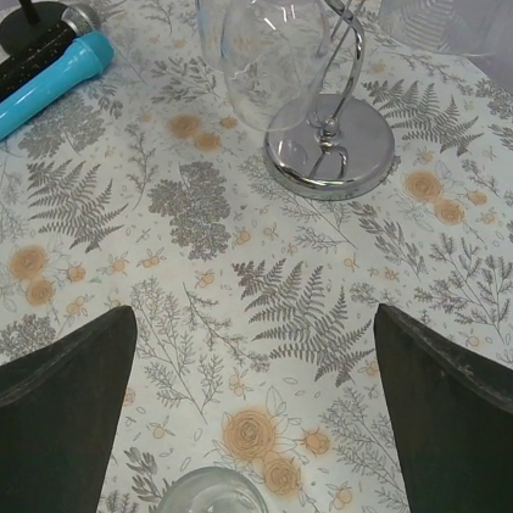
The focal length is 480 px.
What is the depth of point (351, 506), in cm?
36.9
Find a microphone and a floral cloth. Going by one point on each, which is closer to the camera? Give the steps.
Microphone: pixel (78, 21), depth ≈ 63.2 cm
Floral cloth: pixel (134, 198), depth ≈ 53.0 cm
Depths: 53.0 < 63.2
Answer: floral cloth
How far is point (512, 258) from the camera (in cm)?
46.9
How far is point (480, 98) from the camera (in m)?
0.58
